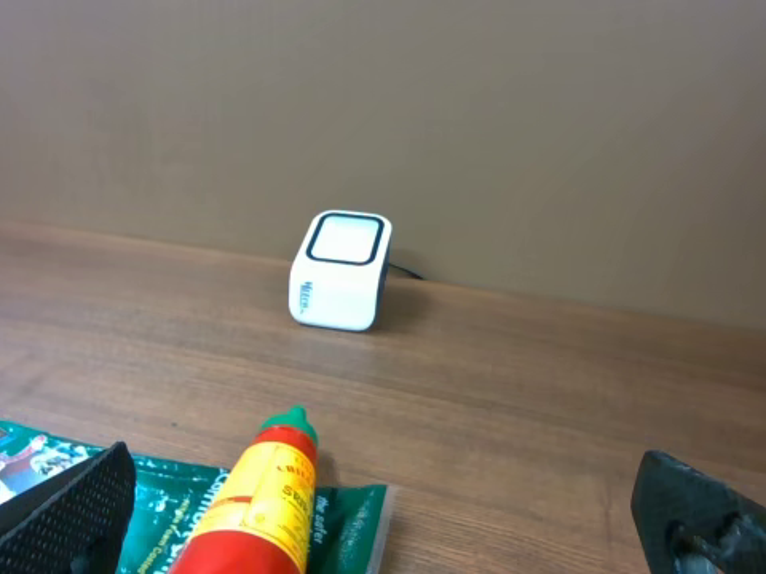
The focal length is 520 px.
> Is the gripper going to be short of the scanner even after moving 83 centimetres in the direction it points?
Nope
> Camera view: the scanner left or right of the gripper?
Left
